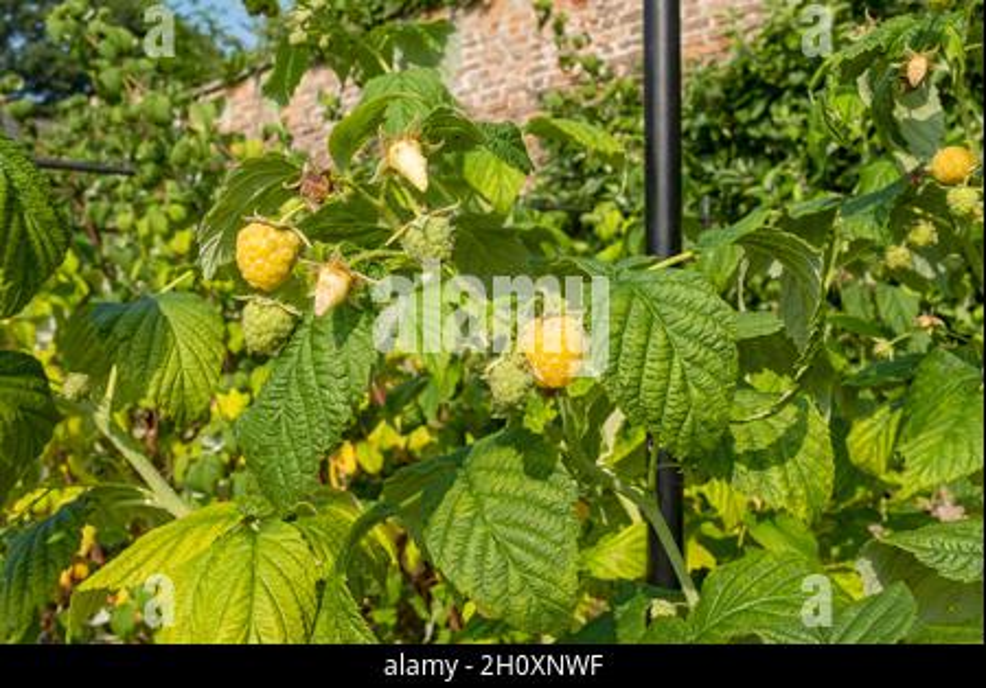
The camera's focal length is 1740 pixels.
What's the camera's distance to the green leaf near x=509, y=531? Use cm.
50 centimetres.

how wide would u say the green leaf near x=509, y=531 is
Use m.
0.04 metres.

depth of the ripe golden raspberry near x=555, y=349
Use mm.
484 millimetres.

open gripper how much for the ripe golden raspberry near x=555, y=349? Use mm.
20 millimetres.

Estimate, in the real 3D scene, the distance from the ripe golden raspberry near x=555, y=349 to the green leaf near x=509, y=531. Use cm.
6 centimetres.

